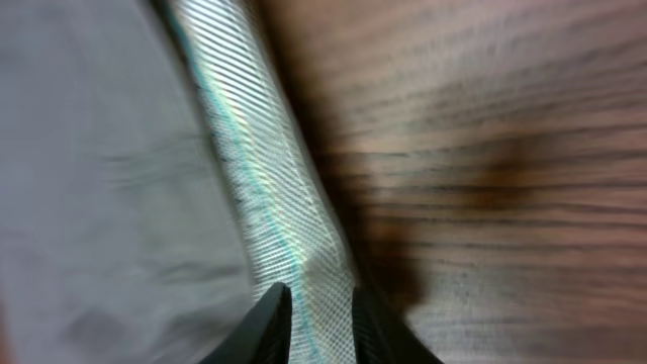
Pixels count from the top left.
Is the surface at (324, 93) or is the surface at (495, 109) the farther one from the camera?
the surface at (324, 93)

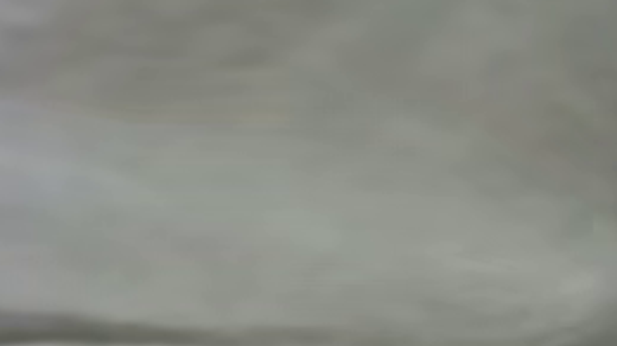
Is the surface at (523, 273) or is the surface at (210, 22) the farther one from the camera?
the surface at (210, 22)

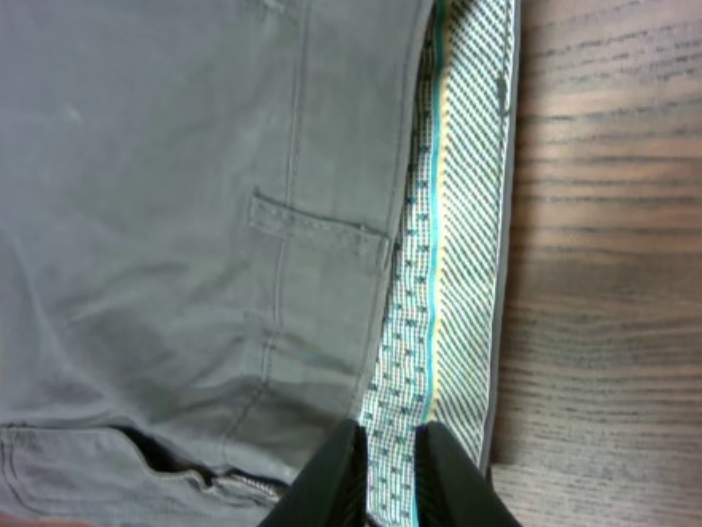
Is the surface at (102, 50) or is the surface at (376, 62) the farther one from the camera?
the surface at (102, 50)

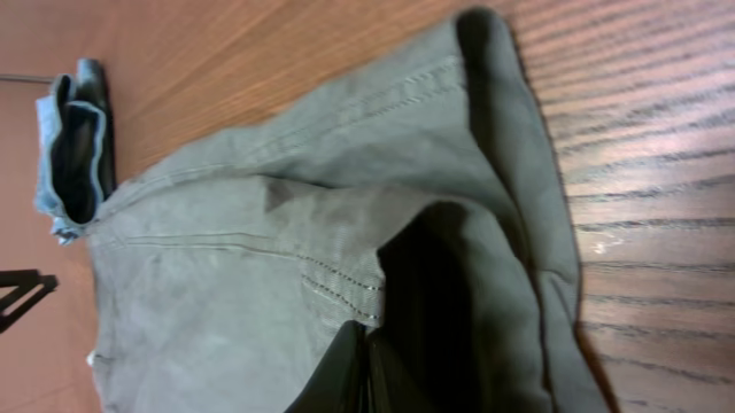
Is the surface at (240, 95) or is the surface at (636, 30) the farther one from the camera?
the surface at (240, 95)

